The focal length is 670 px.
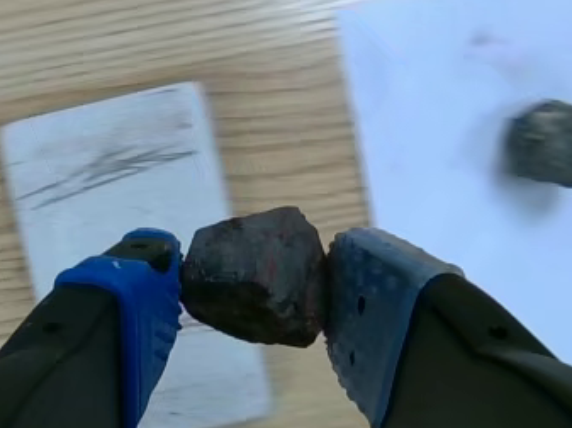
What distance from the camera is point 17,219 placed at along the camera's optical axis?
7.40 inches

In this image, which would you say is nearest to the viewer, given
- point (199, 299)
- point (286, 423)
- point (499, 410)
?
point (499, 410)

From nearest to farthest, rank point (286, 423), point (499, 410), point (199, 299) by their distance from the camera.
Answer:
point (499, 410), point (199, 299), point (286, 423)

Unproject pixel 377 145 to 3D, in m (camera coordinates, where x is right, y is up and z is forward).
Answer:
(0.027, 0.021, 0.212)

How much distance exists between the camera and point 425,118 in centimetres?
21.4

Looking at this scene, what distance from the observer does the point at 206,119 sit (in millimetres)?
208

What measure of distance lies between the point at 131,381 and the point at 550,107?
0.151 meters

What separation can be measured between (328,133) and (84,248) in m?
0.082

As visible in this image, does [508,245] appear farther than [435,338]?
Yes

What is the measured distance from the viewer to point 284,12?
212 millimetres

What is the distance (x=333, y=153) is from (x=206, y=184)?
0.042 meters

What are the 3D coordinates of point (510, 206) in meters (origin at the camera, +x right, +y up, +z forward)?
(0.068, 0.002, 0.215)

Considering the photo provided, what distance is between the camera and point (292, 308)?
130 millimetres

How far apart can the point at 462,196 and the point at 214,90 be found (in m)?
0.083

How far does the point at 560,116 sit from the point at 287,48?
8.2 centimetres

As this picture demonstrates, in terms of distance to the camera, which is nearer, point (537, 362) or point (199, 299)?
point (537, 362)

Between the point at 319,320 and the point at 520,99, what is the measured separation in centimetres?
11.7

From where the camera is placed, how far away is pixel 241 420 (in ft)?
0.629

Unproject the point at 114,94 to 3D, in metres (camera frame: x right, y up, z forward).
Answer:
(-0.053, 0.037, 0.206)

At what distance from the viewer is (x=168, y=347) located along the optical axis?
5.27 inches

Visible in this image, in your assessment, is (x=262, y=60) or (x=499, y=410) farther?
(x=262, y=60)

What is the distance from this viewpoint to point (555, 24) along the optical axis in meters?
0.219

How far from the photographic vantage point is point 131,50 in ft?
0.680
